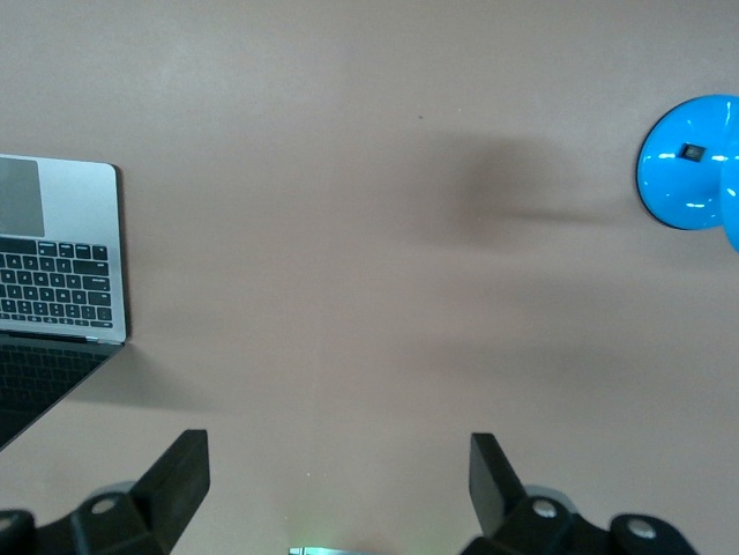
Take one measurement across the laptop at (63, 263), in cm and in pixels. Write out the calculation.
Real size ≈ 25.2 cm
Opposite edges: (63, 160), (63, 397)
Size in the image = 397 − 160 = 237 px
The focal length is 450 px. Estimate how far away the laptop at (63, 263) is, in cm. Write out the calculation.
Distance from the camera = focal length × real size / size in the image = 450 × 25.2 / 237 = 47.8 cm
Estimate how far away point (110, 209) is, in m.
0.494
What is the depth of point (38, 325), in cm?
53.2
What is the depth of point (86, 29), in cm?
45.5
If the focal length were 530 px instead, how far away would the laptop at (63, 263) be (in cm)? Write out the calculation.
Distance from the camera = focal length × real size / size in the image = 530 × 25.2 / 237 = 56.4 cm
